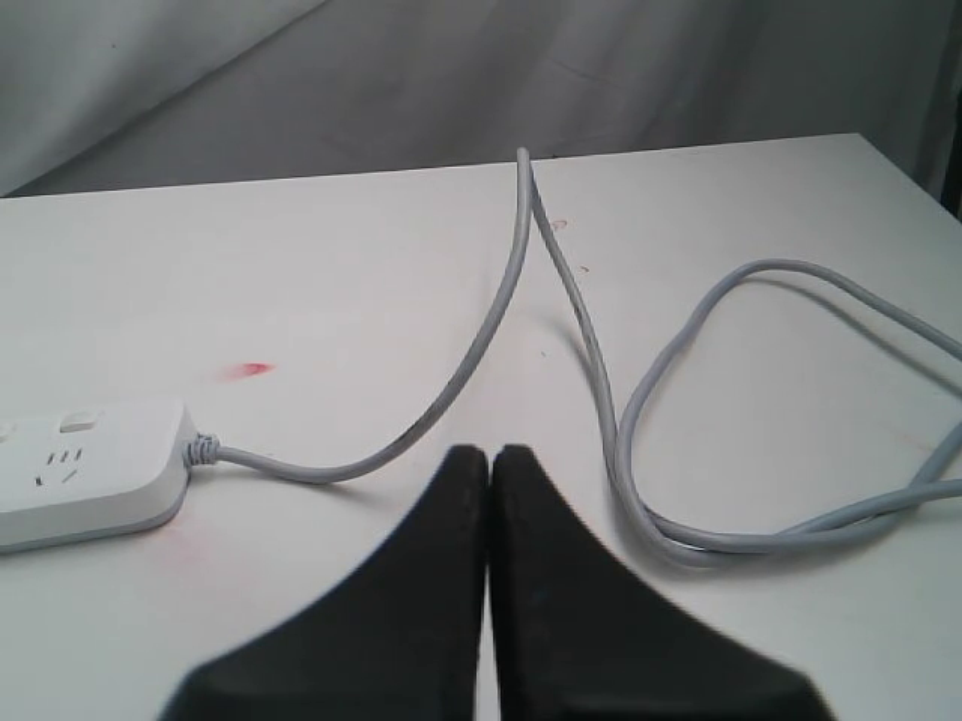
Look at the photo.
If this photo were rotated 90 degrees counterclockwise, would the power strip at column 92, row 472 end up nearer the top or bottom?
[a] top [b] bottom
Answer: [b] bottom
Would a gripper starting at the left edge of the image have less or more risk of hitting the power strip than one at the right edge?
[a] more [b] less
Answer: [a] more
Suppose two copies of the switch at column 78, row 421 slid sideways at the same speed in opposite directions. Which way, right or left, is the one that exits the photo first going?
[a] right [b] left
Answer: [b] left
